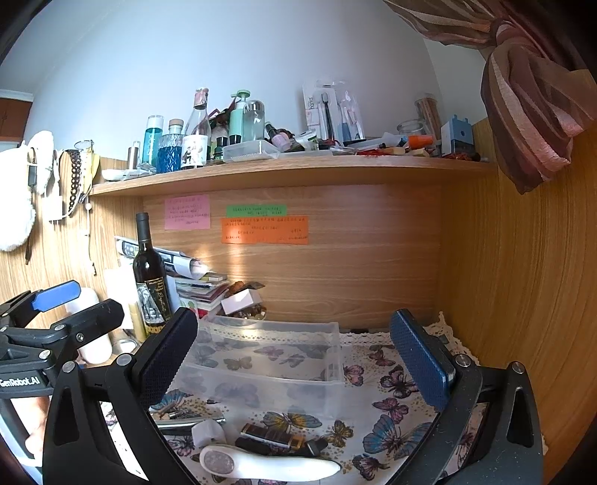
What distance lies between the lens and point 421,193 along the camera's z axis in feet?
1.470

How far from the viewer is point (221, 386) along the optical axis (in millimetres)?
265

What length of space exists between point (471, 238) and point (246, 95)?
537 mm

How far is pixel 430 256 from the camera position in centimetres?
46.5

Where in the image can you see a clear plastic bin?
(269, 358)

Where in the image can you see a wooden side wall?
(522, 280)

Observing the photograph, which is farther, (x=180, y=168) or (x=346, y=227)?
(x=346, y=227)

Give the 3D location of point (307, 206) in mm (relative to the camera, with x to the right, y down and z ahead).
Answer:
(32, -89, 495)

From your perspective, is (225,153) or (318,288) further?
(318,288)

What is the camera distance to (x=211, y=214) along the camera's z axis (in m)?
0.530

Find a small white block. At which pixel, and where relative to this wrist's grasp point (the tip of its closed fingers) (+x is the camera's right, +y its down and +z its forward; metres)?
(207,433), offset (-0.100, 0.179, 0.061)

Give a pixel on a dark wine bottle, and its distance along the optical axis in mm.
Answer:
[149, 280], 375 mm

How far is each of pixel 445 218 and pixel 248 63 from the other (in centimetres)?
63.1

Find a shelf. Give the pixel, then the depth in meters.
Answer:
[299,168], 0.284 meters

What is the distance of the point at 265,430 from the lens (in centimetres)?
22.4

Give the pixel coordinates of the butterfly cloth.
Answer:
[388,377]

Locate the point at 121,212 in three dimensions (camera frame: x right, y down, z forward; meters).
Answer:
(-0.438, -0.091, 0.466)

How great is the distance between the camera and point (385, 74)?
425 millimetres

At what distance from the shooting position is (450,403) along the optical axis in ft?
0.139

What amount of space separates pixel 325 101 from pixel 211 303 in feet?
1.610

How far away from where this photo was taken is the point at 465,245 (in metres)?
0.342

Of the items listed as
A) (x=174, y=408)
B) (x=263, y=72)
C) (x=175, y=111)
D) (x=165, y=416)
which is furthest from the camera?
(x=175, y=111)

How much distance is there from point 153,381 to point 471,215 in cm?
45.8
